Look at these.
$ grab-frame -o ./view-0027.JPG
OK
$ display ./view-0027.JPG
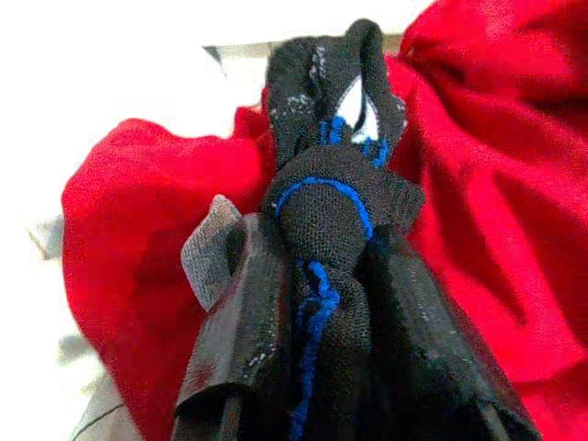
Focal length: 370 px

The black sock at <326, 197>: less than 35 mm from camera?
No.
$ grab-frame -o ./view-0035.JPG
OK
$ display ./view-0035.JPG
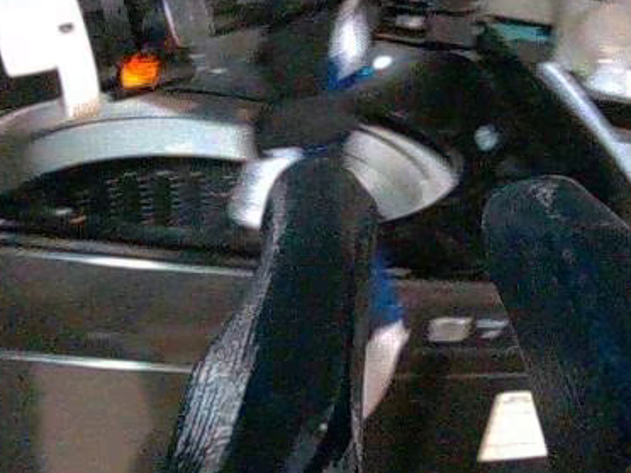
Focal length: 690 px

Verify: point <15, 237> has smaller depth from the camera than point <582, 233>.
No.
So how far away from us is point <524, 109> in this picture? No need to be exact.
557 mm.
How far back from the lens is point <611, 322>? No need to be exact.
66 mm.
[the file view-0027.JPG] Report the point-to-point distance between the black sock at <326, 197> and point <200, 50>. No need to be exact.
322 mm.
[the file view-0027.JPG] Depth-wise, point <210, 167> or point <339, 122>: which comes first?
Point <339, 122>.
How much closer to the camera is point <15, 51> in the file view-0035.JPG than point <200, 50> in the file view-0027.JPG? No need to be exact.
141 mm.
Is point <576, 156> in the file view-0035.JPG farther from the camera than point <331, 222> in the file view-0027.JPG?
Yes.
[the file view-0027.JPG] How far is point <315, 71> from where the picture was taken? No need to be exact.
105 mm.
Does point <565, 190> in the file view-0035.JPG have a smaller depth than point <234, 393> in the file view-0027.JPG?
No.
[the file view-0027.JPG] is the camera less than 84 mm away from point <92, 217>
No.
